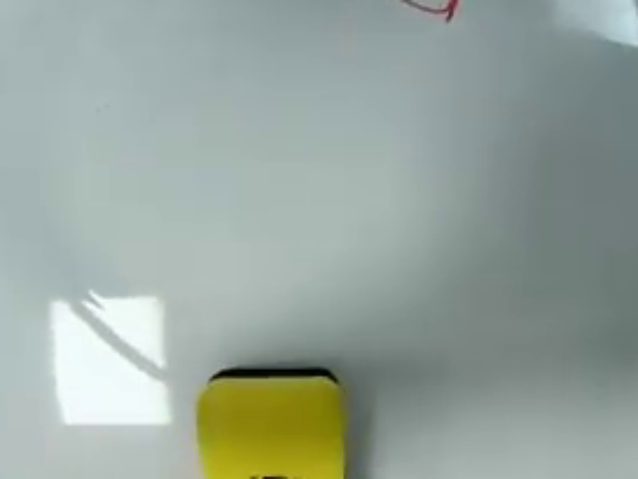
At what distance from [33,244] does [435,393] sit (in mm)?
172

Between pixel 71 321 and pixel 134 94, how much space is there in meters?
0.093

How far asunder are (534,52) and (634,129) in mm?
58

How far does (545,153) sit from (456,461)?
0.426ft

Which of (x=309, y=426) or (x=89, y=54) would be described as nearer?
(x=309, y=426)

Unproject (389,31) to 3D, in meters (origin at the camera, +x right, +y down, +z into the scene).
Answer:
(0.027, -0.085, 0.186)

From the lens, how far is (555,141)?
184 millimetres

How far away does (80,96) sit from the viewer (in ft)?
0.600

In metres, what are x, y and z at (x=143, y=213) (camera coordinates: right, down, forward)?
(-0.067, -0.011, 0.180)

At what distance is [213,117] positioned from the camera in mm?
183

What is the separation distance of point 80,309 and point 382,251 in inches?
4.70

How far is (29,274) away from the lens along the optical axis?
178 millimetres

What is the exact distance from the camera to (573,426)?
0.579 feet

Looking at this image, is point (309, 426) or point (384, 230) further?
point (384, 230)

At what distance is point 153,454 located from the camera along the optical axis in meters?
0.174

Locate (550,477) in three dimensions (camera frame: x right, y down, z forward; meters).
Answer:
(0.098, 0.100, 0.175)

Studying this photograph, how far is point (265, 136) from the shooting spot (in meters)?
0.182

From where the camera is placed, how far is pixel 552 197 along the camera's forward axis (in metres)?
0.183

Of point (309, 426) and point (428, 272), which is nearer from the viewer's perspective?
point (309, 426)

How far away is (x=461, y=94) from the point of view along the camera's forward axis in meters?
0.185

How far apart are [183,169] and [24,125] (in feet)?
0.261
